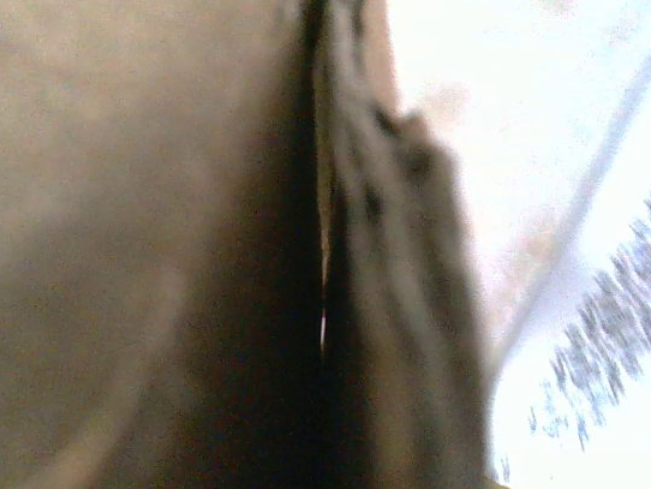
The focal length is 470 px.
- camera to point (613, 71) distance pls
- 16.3 inches
- I'm checking: point (584, 168) further than 10 inches from the camera?
- yes
- what depth is point (579, 369) at
- 18.2 inches
- Tell me the distance from the camera to point (502, 270).
- 17.3 inches
- In this image, is point (488, 292) over 40 inches away from the camera?
- no
- Estimate the camera's range to point (530, 453).
- 19.0 inches
